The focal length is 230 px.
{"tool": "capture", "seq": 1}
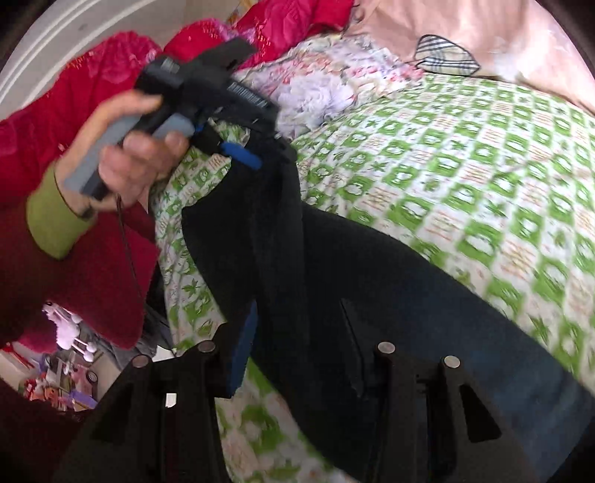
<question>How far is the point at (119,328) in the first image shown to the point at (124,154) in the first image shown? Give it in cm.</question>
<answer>38.3 centimeters</answer>
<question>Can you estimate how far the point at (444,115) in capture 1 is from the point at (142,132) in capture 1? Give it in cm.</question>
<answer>40.9 centimeters</answer>
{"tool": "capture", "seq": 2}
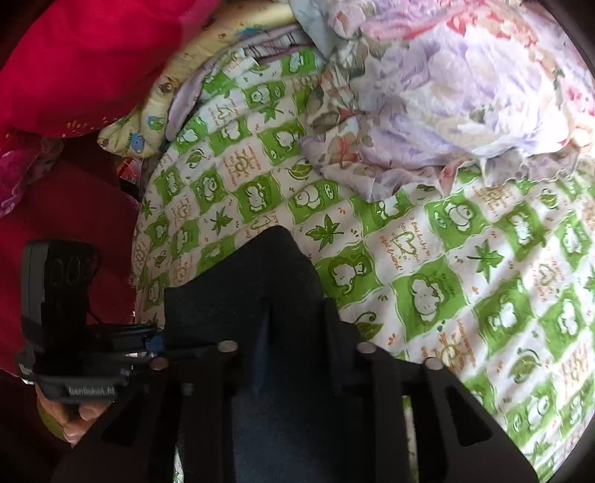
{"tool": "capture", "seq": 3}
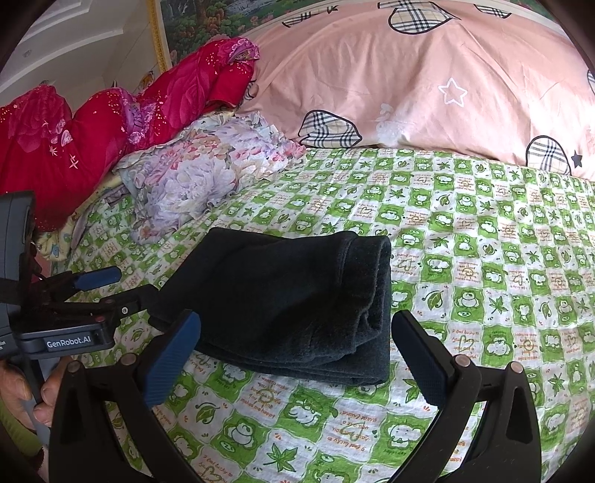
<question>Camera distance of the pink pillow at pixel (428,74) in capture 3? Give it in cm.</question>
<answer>29.5 centimeters</answer>
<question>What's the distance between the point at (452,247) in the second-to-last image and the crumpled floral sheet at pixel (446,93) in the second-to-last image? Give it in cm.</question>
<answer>11.5 centimeters</answer>
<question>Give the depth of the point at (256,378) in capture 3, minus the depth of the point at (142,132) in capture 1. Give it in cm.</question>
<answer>4.2 centimeters</answer>
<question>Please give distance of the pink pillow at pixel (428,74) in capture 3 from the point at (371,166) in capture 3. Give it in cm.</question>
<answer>24.1 centimeters</answer>
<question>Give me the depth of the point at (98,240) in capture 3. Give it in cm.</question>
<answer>38.4 centimeters</answer>
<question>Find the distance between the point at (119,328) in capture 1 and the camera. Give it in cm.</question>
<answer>33.9 centimeters</answer>
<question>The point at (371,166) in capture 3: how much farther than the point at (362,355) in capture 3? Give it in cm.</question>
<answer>27.7 centimeters</answer>
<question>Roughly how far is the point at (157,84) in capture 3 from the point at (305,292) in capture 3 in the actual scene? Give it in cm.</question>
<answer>73.5 centimeters</answer>
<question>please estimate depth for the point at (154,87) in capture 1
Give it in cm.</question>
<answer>12.7 centimeters</answer>
